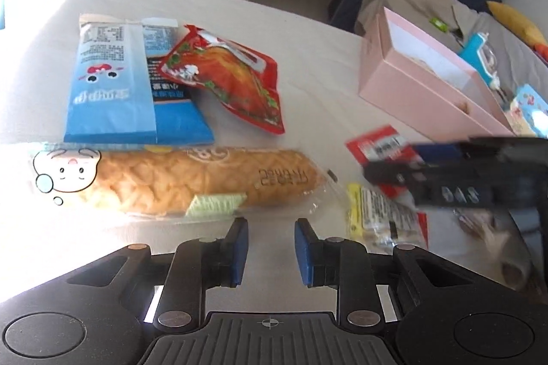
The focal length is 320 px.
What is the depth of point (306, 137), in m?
0.245
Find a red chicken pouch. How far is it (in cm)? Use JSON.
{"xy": [240, 75], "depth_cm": 23.6}
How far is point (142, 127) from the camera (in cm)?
17.6
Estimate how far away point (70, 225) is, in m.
0.129
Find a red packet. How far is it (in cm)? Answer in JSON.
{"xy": [383, 145], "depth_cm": 27.8}
